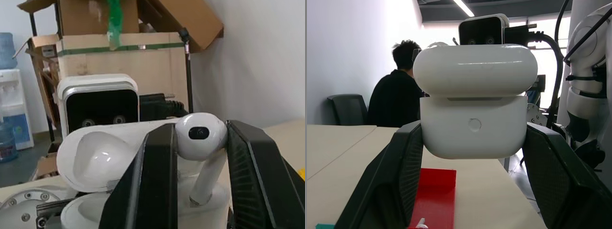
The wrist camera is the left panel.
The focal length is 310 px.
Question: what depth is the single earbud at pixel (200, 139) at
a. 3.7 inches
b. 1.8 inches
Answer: a. 3.7 inches

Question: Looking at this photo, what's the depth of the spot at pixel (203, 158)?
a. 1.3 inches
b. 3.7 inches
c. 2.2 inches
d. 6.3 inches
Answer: b. 3.7 inches

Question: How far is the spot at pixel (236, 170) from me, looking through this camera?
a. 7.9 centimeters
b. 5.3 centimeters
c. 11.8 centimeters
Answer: a. 7.9 centimeters

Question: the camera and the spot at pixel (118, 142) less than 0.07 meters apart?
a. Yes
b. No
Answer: b. No

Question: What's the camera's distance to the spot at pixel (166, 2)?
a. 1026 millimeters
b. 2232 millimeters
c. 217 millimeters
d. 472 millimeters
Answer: a. 1026 millimeters

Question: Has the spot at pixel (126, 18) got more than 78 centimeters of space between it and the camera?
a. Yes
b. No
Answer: a. Yes

